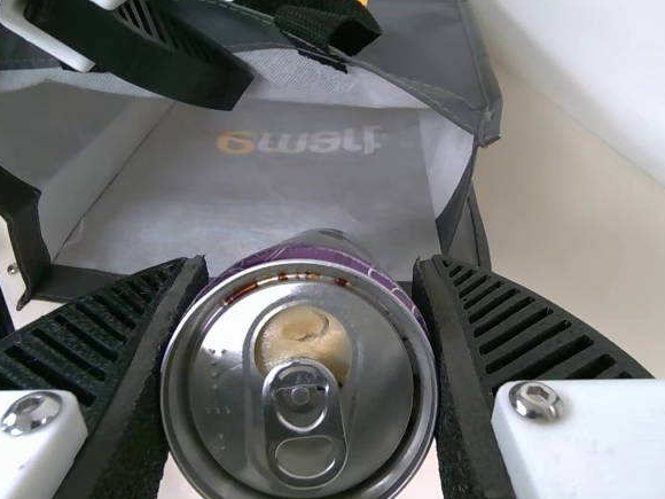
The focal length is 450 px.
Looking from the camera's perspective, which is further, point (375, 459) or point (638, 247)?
point (638, 247)

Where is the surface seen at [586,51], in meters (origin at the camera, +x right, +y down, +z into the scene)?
(0.237, -0.185, 0.406)

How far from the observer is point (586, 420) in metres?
0.060

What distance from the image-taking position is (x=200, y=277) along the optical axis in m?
0.112

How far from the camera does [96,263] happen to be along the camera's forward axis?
1.036 feet

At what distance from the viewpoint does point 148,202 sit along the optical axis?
0.366 meters

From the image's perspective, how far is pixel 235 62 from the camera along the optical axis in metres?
0.216

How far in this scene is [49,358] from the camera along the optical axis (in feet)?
0.259

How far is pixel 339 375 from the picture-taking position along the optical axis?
89 mm

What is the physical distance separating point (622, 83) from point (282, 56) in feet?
1.114

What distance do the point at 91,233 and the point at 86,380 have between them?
28.8cm

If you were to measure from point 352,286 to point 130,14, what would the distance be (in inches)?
6.40

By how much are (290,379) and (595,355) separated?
5.4 cm

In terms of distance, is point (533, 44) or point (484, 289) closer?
point (484, 289)

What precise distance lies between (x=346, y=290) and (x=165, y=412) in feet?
0.136

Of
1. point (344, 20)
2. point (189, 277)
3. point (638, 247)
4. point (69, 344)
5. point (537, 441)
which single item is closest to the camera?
point (537, 441)

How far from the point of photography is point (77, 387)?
0.075m

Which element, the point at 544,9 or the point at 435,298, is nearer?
the point at 435,298

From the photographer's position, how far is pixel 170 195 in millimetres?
380

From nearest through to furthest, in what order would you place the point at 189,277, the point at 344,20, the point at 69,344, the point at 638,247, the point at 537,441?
the point at 537,441, the point at 69,344, the point at 189,277, the point at 344,20, the point at 638,247

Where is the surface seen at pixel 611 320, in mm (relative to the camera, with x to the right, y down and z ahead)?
(242, 62, 382)

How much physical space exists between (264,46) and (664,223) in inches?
15.81

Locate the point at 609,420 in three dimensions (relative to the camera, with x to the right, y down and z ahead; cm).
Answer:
(3.7, 2.3, 6.0)
